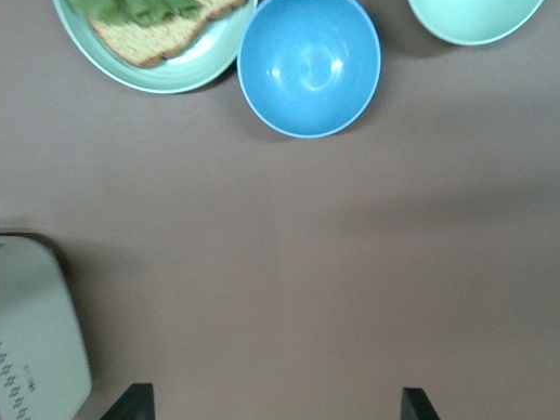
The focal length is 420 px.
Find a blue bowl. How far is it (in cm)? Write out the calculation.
Position in the image: (309, 52)
Edge pixels: (237, 62), (380, 62)
Span in pixels = 380 − 237 = 143 px
True span ≈ 13.5 cm
Depth = focal length × true span / span in pixels = 420 × 13.5 / 143 = 39.7 cm
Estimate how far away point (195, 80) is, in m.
0.43
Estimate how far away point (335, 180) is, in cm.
48.5
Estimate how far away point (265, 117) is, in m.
0.41
